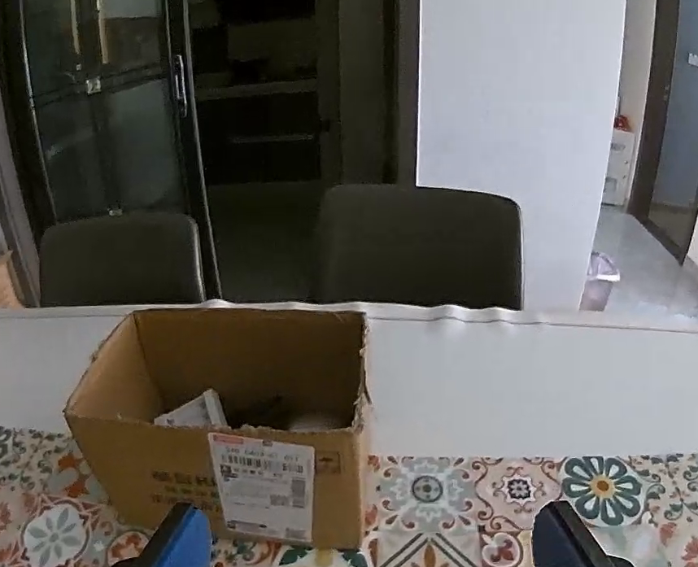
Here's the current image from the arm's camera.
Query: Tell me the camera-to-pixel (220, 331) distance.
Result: About 0.46 metres
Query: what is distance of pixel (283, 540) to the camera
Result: About 0.39 metres
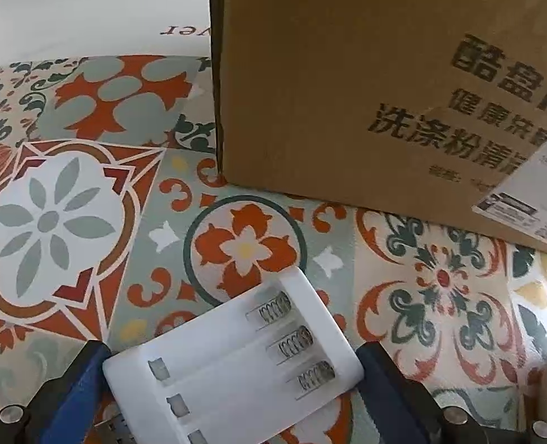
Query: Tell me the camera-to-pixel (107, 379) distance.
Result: About 0.09 metres
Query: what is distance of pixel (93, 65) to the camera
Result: About 0.20 metres
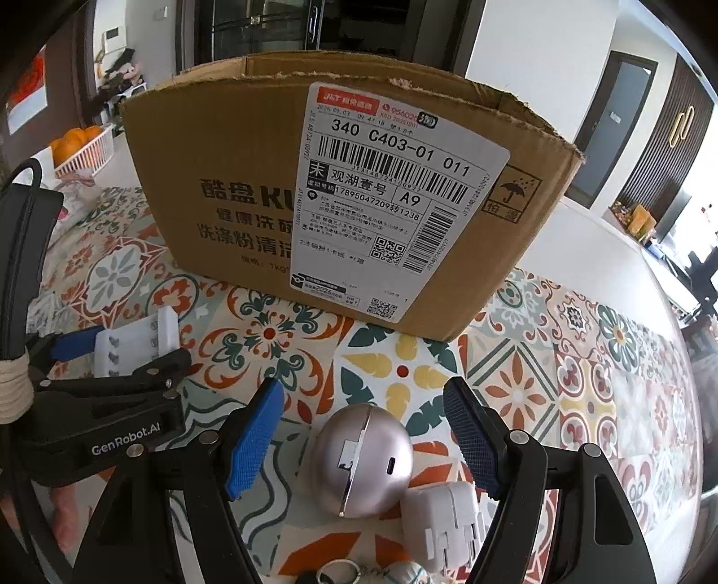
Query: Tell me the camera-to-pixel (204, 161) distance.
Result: About 0.11 metres
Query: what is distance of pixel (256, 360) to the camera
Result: About 0.17 metres
